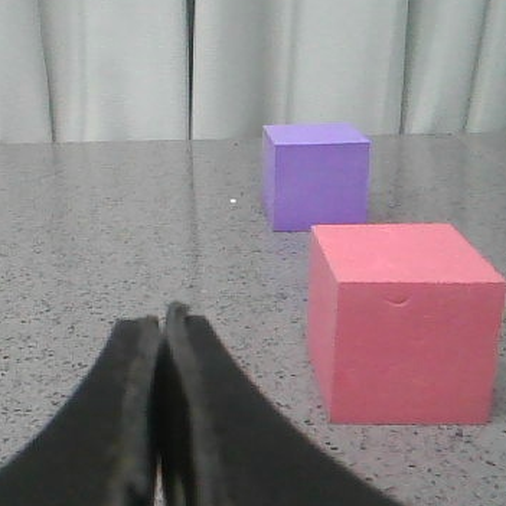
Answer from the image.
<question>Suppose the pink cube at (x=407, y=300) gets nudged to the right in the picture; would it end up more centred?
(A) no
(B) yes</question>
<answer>(A)</answer>
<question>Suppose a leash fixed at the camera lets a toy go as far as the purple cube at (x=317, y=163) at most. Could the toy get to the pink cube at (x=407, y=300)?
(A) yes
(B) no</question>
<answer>(A)</answer>
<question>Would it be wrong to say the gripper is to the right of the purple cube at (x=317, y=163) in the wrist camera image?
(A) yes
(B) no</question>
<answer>(A)</answer>
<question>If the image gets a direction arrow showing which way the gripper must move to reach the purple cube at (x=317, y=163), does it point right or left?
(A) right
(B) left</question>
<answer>(A)</answer>
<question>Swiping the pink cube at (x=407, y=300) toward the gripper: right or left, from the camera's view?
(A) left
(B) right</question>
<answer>(A)</answer>
